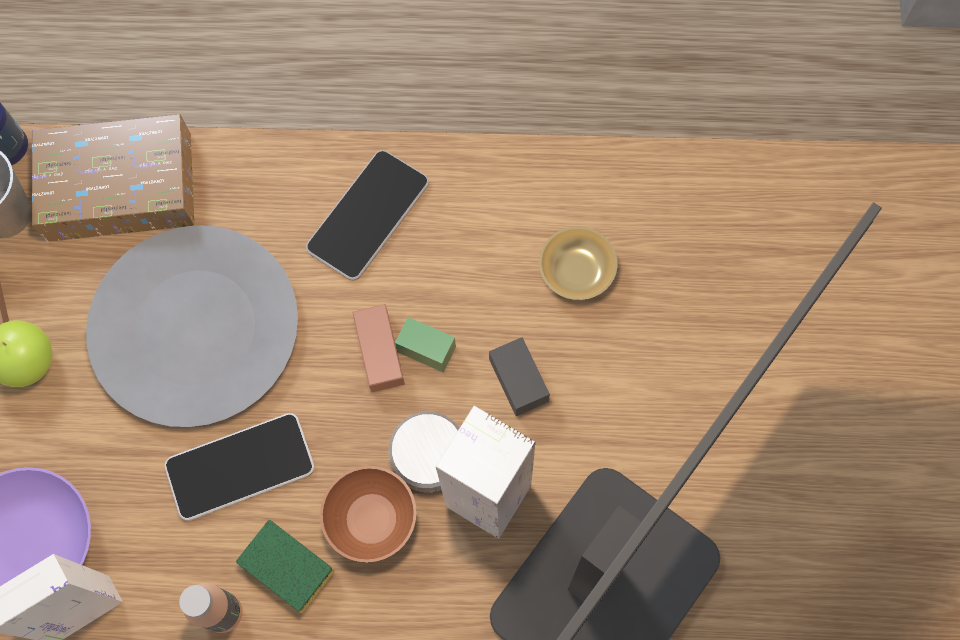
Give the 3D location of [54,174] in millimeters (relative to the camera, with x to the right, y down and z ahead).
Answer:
(-494, -169, 1454)

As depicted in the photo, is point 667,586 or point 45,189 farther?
point 45,189

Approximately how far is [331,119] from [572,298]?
1.170 meters

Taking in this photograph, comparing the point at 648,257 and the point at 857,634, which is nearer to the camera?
the point at 857,634

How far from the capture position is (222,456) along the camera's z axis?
1.391m

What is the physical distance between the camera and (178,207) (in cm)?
143.8

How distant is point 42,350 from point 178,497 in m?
0.224

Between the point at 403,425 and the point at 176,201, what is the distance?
14.67 inches

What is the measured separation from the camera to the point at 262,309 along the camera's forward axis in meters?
1.445

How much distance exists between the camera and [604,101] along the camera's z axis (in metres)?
2.458

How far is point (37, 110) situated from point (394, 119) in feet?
2.325

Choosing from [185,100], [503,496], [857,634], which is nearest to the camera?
[503,496]

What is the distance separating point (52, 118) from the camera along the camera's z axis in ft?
8.109

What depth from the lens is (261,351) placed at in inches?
56.17

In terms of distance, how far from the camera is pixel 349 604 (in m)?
1.346

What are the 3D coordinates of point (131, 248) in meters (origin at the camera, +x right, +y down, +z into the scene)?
(-0.412, -0.085, 1.480)

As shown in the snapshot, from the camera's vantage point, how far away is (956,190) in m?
1.482

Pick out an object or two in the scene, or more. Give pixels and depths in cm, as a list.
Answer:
- can (421,449): 136.1 cm
- sponge (285,566): 133.5 cm
